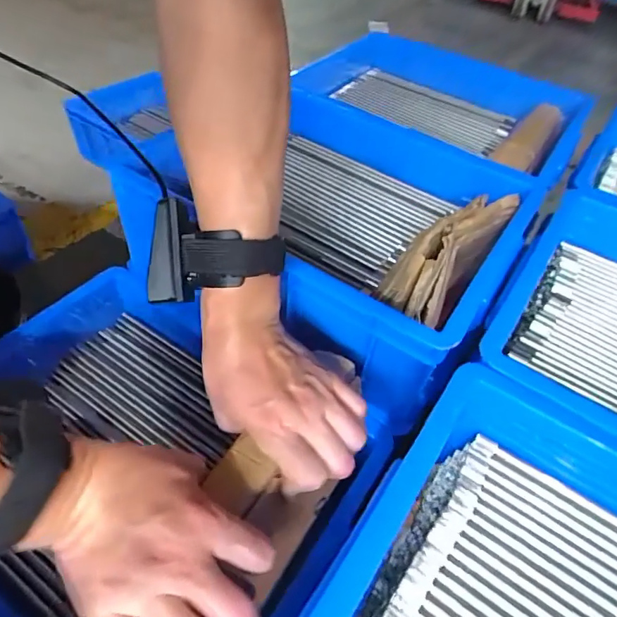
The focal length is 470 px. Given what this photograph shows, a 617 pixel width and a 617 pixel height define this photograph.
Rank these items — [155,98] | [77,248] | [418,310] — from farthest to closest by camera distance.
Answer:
[155,98], [77,248], [418,310]

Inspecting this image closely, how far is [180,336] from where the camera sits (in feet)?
1.646

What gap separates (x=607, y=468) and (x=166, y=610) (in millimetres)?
247

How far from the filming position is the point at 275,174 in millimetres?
294

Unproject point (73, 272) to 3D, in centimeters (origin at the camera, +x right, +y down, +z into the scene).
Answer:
(-41.3, -6.3, 82.6)

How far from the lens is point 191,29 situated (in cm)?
25.3

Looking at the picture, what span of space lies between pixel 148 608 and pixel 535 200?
1.447 feet

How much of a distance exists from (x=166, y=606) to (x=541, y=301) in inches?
14.89

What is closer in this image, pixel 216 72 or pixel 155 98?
pixel 216 72

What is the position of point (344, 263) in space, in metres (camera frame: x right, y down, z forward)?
(0.034, -0.042, 0.442)

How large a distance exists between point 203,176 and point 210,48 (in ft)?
0.221

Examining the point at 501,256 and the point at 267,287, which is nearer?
the point at 267,287

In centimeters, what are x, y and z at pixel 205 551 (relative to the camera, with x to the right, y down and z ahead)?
(-5.2, 12.2, 23.7)

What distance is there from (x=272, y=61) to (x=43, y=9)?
6.985 feet

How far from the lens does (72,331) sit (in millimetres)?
488

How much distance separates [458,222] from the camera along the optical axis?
1.433 ft

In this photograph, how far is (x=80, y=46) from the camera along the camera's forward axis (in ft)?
6.025

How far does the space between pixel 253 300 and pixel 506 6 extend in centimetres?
206.5

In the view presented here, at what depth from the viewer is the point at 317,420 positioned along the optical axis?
29.2cm

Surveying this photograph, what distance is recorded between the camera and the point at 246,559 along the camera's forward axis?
9.53 inches

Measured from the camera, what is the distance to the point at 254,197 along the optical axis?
0.944ft

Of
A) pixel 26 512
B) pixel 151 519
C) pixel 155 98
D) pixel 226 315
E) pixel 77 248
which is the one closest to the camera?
pixel 26 512

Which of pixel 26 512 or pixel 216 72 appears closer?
pixel 26 512
